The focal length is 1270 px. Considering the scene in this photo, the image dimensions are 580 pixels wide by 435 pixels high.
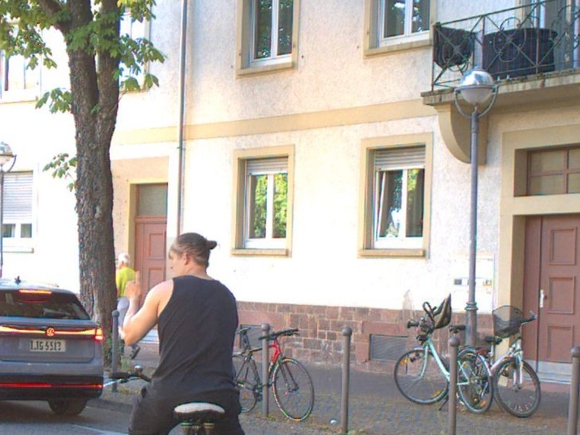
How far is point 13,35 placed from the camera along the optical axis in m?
21.7

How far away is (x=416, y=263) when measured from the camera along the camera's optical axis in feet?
64.9

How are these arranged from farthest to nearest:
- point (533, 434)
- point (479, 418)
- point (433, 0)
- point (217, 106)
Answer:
point (217, 106), point (433, 0), point (479, 418), point (533, 434)

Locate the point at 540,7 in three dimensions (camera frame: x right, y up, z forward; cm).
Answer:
(349, 280, 1853)

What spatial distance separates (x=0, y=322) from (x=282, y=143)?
9431 mm

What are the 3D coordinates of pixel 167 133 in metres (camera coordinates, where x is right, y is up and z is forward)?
(-2.31, 1.51, 23.99)

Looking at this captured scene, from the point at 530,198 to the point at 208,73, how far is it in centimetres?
749

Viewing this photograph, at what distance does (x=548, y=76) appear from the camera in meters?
16.7

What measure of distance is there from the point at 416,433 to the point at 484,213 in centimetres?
632

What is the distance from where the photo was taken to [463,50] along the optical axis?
723 inches

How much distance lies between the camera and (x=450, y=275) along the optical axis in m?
19.3

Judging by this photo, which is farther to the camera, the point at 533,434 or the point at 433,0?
the point at 433,0

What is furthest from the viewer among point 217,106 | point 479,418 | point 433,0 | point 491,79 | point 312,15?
point 217,106

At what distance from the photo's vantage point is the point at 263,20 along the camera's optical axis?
25849 mm

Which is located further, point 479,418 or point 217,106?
point 217,106

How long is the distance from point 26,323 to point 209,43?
423 inches

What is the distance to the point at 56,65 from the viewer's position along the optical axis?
69.7 ft

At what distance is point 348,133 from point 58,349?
8370mm

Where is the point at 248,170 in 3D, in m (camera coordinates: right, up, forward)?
(-0.74, 0.81, 22.84)

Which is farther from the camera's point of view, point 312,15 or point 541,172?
point 312,15

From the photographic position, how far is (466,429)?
13.3 meters

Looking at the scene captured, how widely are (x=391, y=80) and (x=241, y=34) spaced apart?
3.71 m

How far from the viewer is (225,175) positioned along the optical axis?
75.5ft
